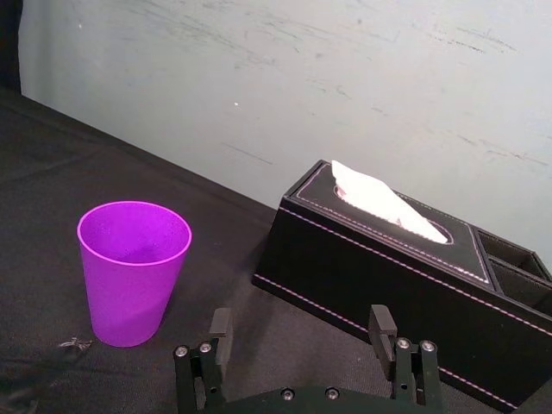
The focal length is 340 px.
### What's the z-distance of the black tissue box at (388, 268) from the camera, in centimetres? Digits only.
26

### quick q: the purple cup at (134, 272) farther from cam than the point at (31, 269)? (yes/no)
No.

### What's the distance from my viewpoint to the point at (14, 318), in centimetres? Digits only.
22

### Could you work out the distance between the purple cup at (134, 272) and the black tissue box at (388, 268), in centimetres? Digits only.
18

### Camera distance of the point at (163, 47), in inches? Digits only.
27

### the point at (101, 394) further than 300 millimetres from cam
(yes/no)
No.

